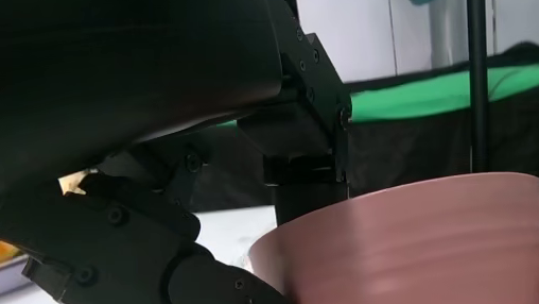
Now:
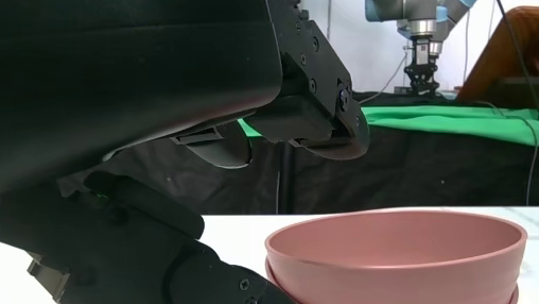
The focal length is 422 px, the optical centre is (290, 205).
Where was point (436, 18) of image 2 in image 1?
out of view
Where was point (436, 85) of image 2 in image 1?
out of view
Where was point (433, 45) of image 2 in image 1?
out of view
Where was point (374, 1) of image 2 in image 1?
out of view
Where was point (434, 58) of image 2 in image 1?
out of view
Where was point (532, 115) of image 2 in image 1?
out of view
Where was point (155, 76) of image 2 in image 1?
on the gripper
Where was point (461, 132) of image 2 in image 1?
out of view
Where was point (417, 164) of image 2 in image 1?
out of view
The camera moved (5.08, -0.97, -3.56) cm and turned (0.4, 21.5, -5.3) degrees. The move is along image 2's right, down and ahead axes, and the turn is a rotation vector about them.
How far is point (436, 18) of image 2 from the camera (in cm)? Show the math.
Same point in image 1: out of view, so can't triangulate
Depth ≈ 115.5 cm
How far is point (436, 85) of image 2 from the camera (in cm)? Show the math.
Same point in image 1: out of view, so can't triangulate
Depth ≈ 133.4 cm
